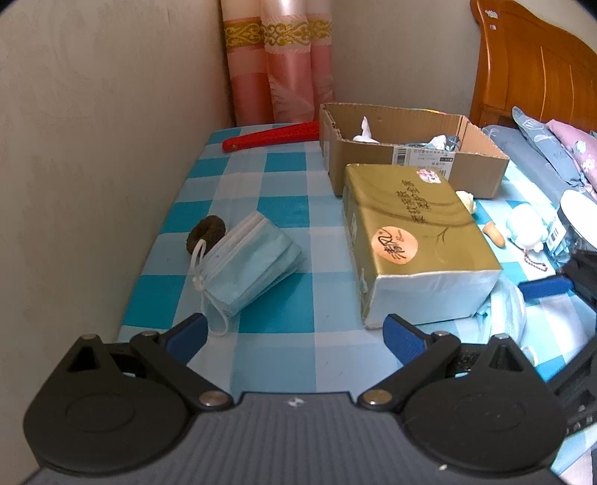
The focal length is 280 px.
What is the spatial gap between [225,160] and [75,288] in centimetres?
28.7

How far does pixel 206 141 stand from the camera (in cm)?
43.3

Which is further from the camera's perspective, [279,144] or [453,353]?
[279,144]

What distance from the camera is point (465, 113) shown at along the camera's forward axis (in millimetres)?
1023

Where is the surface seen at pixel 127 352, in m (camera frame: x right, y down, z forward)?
(-0.060, 0.036, 0.081)

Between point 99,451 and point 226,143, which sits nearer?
point 99,451

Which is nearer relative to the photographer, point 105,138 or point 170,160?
point 105,138

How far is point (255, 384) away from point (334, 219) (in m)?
0.177

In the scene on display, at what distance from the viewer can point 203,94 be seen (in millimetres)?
407

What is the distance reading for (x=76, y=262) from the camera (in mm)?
154

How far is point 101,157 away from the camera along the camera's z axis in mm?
177

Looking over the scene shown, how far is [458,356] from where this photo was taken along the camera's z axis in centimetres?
7.8

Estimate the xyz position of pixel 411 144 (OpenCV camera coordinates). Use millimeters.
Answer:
(175, -162, 375)

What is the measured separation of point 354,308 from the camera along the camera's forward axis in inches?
8.14

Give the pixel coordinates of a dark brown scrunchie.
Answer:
(207, 233)

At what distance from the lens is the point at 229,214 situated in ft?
0.966

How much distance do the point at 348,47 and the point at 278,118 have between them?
0.655 m

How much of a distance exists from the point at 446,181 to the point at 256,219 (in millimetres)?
171
